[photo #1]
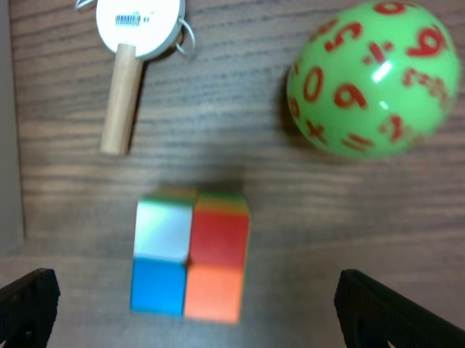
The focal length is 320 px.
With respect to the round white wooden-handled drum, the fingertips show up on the right side of the frame.
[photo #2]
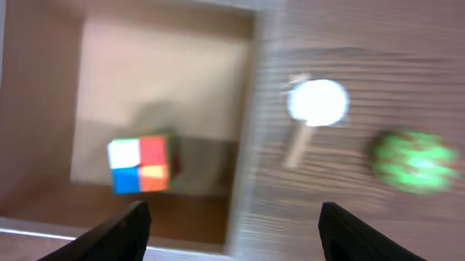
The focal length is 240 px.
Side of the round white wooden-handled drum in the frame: right.
